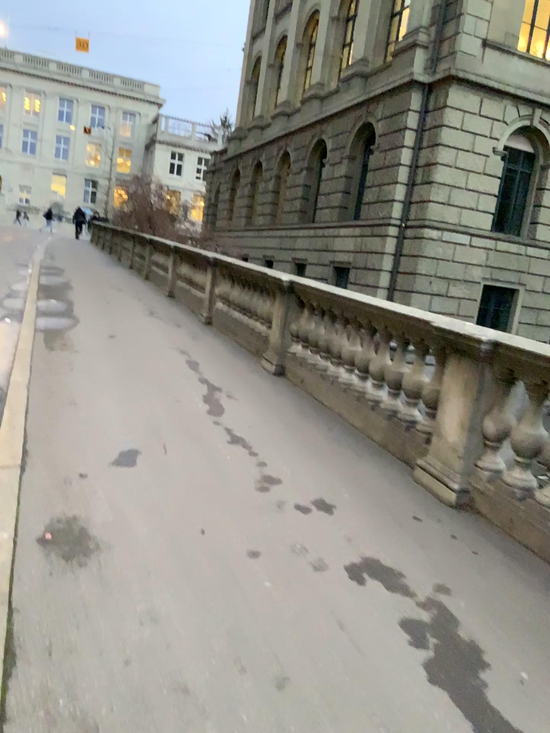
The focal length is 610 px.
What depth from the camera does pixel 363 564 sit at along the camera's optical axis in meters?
2.93

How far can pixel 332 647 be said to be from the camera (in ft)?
7.53

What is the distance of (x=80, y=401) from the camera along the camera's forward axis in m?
4.72

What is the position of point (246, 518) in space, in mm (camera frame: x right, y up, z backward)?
(-146, -847, -3240)

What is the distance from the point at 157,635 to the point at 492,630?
1.37 meters

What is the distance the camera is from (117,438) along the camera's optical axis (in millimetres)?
4102

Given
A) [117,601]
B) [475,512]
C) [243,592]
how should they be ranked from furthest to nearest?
1. [475,512]
2. [243,592]
3. [117,601]

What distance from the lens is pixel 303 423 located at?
4977mm

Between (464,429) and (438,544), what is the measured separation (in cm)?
80

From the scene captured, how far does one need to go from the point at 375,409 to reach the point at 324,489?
1.26 meters

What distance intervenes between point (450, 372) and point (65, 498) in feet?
7.75

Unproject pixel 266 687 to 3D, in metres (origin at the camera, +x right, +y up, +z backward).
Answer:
(-0.03, -1.10, -2.05)

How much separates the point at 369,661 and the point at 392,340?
114 inches

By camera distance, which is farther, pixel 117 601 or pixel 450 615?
pixel 450 615

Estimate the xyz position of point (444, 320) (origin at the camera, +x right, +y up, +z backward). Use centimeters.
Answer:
(108, 24, -387)

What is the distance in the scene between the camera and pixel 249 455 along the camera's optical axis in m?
4.14

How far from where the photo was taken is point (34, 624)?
7.19 feet

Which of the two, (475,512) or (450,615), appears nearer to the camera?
(450,615)

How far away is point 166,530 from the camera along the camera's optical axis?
3008 millimetres

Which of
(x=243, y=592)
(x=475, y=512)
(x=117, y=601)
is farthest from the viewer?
(x=475, y=512)

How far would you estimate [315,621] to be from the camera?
244 cm

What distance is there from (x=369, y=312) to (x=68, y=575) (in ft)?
10.4
